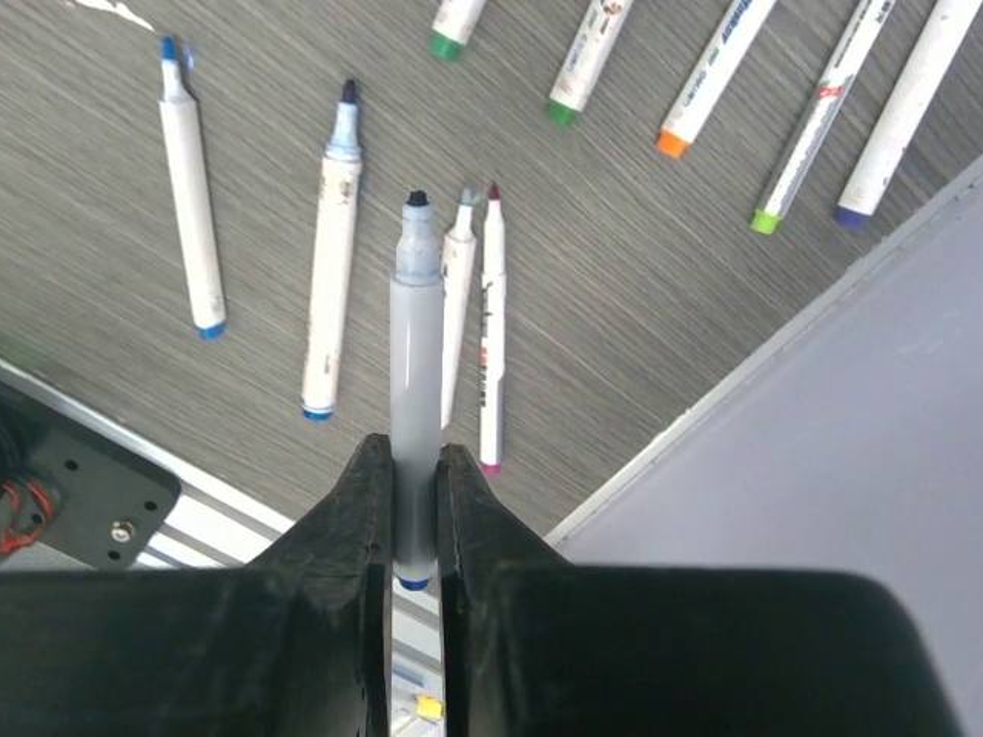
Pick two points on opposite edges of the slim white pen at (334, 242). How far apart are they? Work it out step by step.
Actual size: about 13.6 cm
Edges: (318, 420), (349, 81)
Size in the image = sqrt((349 - 318)^2 + (420 - 81)^2) = 340 px
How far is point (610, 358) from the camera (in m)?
0.295
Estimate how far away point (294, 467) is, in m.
0.321
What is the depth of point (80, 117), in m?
0.240
